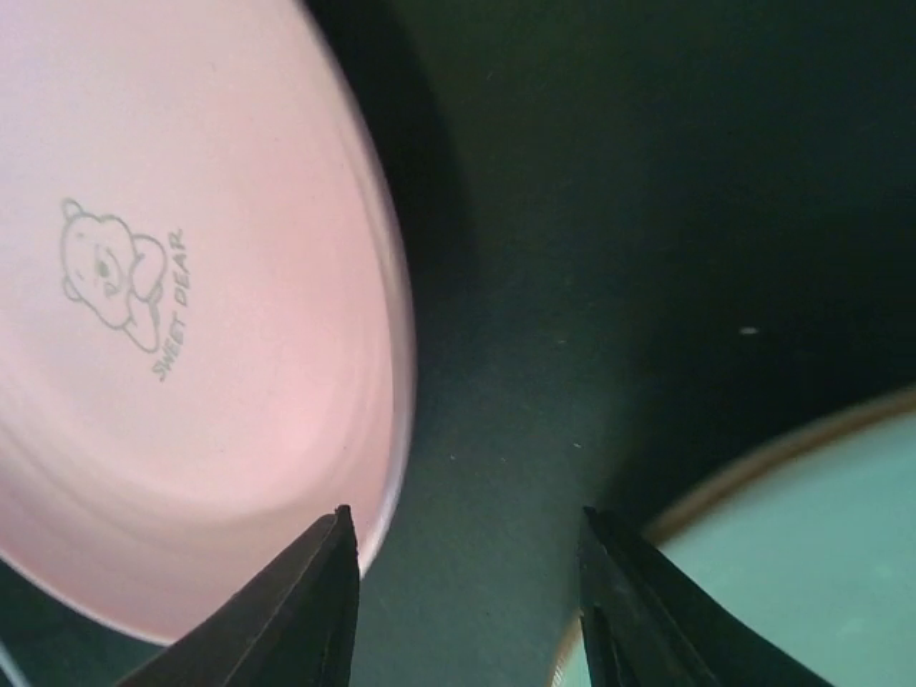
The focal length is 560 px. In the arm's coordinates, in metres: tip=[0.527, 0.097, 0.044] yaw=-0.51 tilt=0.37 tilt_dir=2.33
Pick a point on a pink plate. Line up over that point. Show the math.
Pink plate: at (208, 337)
Spot straight below the gripper: (517, 452)
Offset right in the picture ≈ -0.080 m
Offset up in the picture ≈ 0.020 m
Picture right, in the arm's axes = (cos(yaw), sin(yaw)) = (cos(-0.51), sin(-0.51)) = (0.873, -0.488)
Picture up, in the arm's axes = (-sin(yaw), cos(yaw)) = (0.488, 0.873)
Move = offset right × picture right + offset up × picture up = -0.080 × (0.873, -0.488) + 0.020 × (0.488, 0.873) = (-0.060, 0.056) m
New position = tip + move = (0.527, 0.097) + (-0.060, 0.056) = (0.467, 0.153) m
Distance to move = √((-0.060)² + 0.056²) = 0.082 m
Already lined up (within 0.02 m)? 0.082 ≥ 0.02, so no
